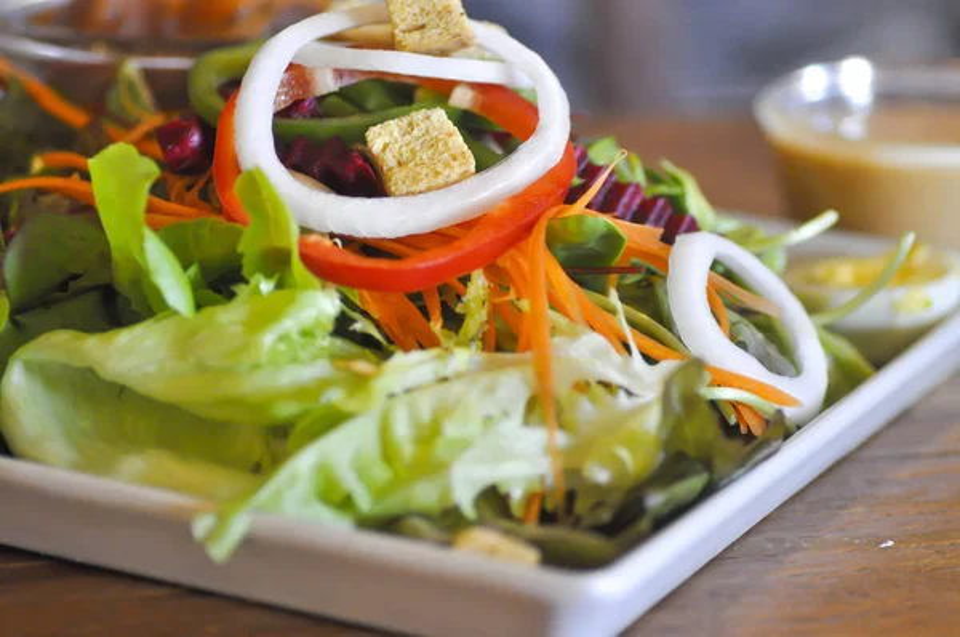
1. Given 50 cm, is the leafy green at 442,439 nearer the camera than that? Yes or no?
yes
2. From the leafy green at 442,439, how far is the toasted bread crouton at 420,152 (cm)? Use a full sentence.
The Euclidean distance from the leafy green at 442,439 to the toasted bread crouton at 420,152 measures 6.9 cm.
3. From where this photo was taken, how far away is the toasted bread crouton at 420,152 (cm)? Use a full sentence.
The toasted bread crouton at 420,152 is at a depth of 36.2 cm.
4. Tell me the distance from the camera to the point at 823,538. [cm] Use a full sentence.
From where the picture was taken, the point at 823,538 is about 35.4 cm away.
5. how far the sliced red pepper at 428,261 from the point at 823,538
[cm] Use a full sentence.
The straight-line distance between the sliced red pepper at 428,261 and the point at 823,538 is 9.8 cm.
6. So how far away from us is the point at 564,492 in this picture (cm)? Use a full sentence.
From the viewpoint of this photo, the point at 564,492 is 32.5 cm away.
